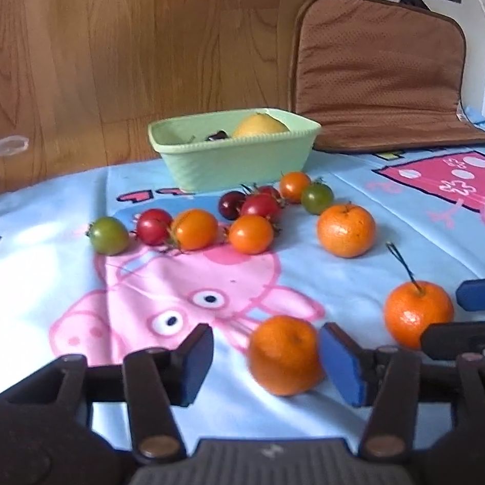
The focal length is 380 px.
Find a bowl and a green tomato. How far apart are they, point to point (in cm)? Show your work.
Bowl: pixel (205, 169), depth ≈ 35.4 cm
Green tomato: pixel (106, 235), depth ≈ 26.1 cm
Offset across the image ≈ 8.6 cm
Depth offset = 35.4 - 26.1 = 9.3 cm
Straight-line distance = sqrt(offset across the image^2 + depth offset^2) = sqrt(8.6^2 + 9.3^2) = 12.7 cm
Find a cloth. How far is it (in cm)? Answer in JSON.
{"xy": [5, 300], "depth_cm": 22.0}
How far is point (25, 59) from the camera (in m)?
0.384
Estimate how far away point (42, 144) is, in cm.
45.4
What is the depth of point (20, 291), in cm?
22.9
